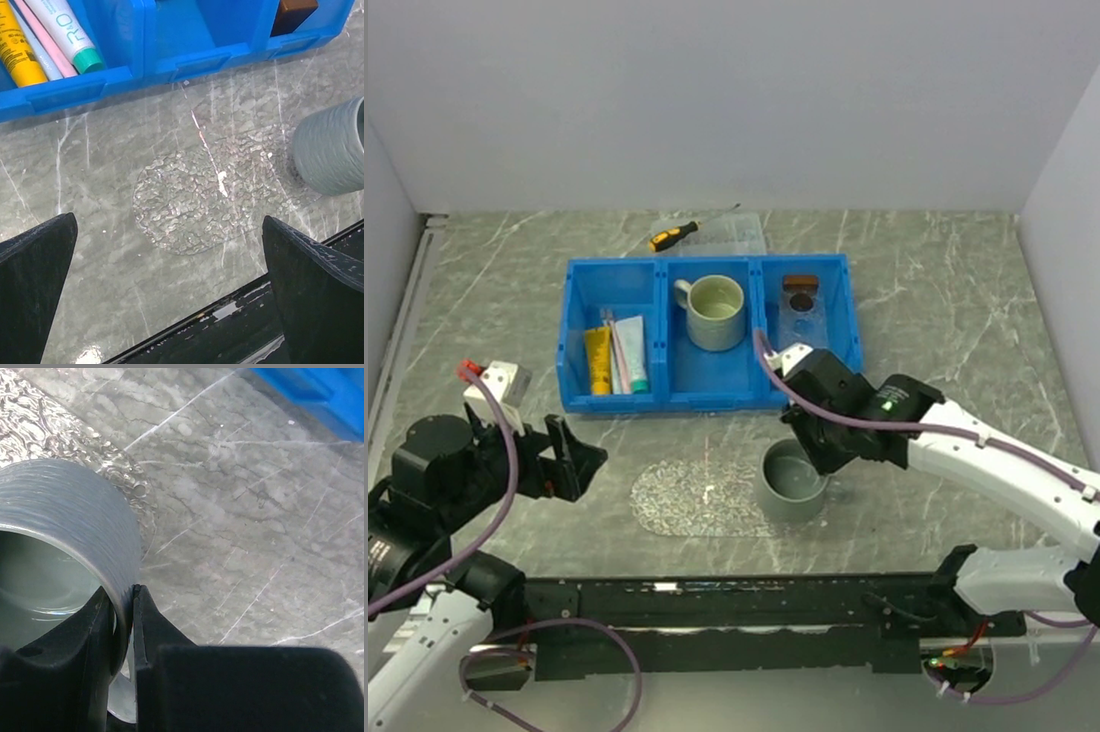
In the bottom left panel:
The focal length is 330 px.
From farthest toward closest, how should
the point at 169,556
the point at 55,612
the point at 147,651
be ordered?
the point at 169,556 → the point at 55,612 → the point at 147,651

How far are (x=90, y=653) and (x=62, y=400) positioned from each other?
0.612 ft

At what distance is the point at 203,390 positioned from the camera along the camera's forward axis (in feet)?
0.720

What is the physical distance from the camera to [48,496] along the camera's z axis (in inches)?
4.77

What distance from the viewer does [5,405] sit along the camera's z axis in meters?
0.200

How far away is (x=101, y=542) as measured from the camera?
0.122 meters

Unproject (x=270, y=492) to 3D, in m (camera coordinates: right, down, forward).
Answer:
(0.065, -0.043, 0.256)

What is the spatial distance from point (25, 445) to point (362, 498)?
0.252 metres

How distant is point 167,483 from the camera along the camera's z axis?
0.786 ft

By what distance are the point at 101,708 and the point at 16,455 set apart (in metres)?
0.184

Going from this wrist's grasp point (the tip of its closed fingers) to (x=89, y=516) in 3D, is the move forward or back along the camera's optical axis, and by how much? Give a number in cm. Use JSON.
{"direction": "back", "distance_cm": 1.9}

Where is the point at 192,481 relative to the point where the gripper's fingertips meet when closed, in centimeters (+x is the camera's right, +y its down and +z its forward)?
(3.4, -6.8, 9.5)

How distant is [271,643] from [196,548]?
0.402ft

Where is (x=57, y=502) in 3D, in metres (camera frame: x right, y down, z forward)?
(-0.048, -0.018, 0.120)

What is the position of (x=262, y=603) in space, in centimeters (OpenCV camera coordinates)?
(6.7, 4.6, 29.4)

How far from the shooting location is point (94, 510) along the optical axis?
13.7 cm

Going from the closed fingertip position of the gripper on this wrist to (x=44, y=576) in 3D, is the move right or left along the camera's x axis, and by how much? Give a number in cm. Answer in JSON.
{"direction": "left", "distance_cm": 5.4}

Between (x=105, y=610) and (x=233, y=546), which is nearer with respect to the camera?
(x=105, y=610)

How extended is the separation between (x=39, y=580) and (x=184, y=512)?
0.386ft

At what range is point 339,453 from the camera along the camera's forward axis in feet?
0.829

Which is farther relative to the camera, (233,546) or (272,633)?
(272,633)

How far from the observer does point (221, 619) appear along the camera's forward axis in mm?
295

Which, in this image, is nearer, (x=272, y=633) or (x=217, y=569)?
(x=217, y=569)

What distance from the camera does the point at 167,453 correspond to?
0.232 metres

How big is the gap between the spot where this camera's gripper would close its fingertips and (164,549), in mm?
115

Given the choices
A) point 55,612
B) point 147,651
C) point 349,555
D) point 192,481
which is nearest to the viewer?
point 147,651
